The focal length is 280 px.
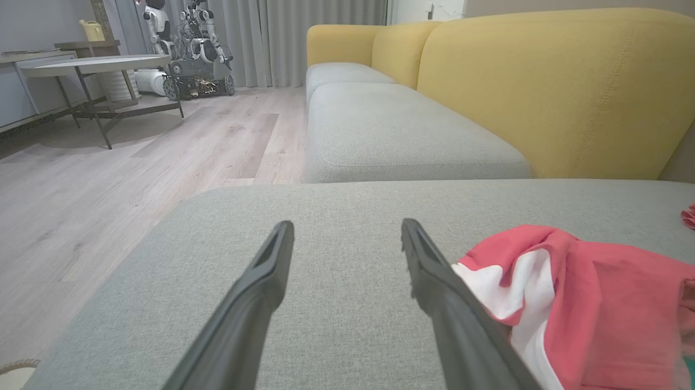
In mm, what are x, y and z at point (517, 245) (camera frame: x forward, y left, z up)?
(228, -143, -42)

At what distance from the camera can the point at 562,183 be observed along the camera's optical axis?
0.485 metres

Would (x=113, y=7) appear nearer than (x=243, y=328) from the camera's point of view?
No

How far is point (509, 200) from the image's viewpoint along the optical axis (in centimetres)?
41.5

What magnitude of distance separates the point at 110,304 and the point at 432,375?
12.25 inches

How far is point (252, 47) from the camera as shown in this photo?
3.358 metres

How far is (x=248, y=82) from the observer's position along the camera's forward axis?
11.606 ft

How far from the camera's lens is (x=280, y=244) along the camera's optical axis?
0.090 m

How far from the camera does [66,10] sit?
7.498 feet

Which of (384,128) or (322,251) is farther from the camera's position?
(384,128)

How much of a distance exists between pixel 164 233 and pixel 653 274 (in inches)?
20.24

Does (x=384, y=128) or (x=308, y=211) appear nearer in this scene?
(x=308, y=211)

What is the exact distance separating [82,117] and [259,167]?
1.978 metres

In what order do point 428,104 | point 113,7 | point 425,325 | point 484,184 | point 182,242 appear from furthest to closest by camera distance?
point 113,7 → point 428,104 → point 484,184 → point 182,242 → point 425,325

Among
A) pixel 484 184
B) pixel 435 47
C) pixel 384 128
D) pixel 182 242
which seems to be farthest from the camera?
pixel 435 47

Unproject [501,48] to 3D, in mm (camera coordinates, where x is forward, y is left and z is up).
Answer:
(879, -493, 470)

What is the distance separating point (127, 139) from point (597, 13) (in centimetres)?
231.7

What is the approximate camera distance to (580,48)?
621mm

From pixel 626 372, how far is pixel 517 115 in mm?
777

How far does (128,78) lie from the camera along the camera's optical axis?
253.4 cm

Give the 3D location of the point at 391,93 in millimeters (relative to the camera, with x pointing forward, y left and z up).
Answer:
(1255, -199, 457)

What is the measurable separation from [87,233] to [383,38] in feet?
7.545

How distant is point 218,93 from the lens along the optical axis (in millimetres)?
2978
